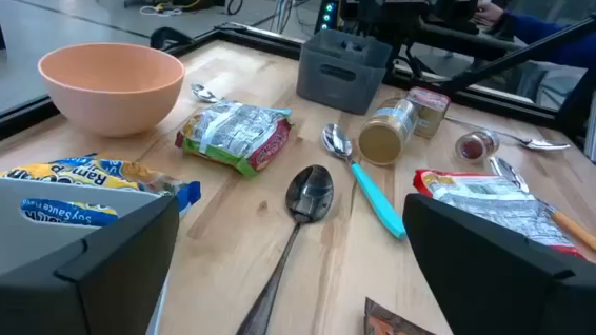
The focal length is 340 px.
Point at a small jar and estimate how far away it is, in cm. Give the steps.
Position in the image: (477, 144)
Endpoints: (472, 132), (481, 160)
Apparent span = sqrt((481 - 472)**2 + (160 - 132)**2) = 29 px
Physical span ~ 4.1 cm
Depth = focal length * physical span / apparent span = 340 * 4.1 / 29 = 48.1 cm
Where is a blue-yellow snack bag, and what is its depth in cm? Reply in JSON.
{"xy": [82, 171], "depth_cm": 24.5}
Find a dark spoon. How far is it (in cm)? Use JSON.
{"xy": [309, 196], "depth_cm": 33.5}
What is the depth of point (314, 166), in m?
0.36
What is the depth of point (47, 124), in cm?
39.0
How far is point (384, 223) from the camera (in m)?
0.33
